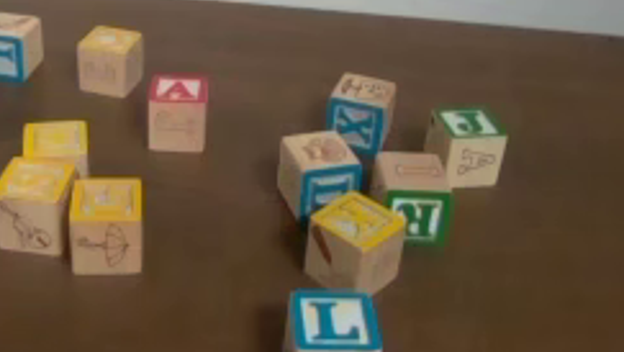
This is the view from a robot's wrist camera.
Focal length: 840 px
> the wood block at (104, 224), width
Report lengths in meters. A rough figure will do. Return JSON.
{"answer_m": 0.03}
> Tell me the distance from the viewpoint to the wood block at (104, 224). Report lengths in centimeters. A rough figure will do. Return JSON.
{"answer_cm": 35}
